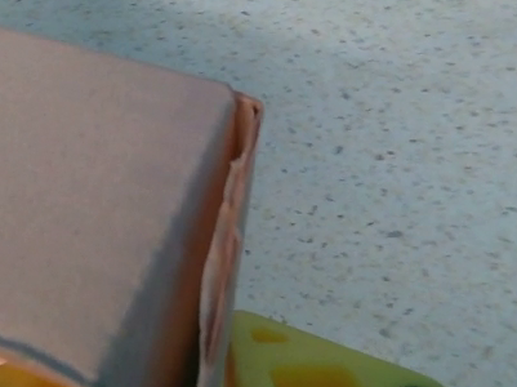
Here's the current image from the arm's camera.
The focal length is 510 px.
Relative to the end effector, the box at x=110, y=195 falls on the left.
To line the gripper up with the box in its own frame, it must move 3.1 cm up.
